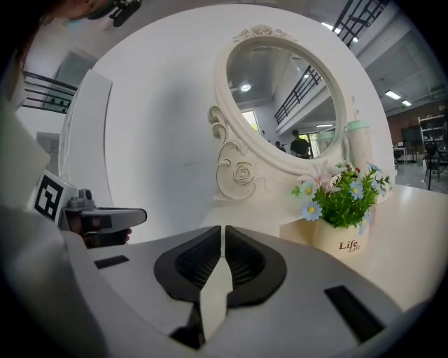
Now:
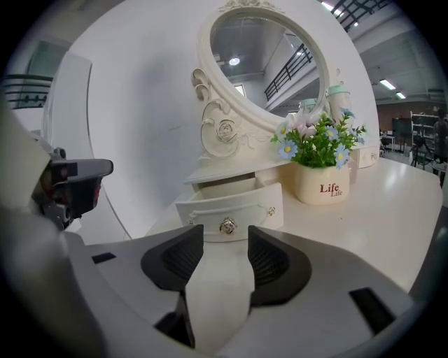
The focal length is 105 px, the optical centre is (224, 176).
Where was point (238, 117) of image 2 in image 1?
[255, 159]
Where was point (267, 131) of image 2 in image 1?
[284, 173]
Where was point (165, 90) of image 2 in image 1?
[181, 124]
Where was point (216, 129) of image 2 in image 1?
[233, 170]
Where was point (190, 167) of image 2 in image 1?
[203, 204]
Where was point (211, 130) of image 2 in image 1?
[227, 171]
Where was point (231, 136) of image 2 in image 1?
[248, 180]
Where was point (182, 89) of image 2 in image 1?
[198, 124]
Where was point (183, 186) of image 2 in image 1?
[195, 222]
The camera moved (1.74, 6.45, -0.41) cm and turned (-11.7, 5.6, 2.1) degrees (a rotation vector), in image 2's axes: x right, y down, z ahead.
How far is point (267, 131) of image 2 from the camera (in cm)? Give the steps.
Same point in image 1: (284, 173)
Lens distortion: too large to triangulate
Depth ≈ 30.5 cm
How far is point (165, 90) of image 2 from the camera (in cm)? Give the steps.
Same point in image 1: (181, 124)
Lens distortion: too large to triangulate
Depth ≈ 30.6 cm
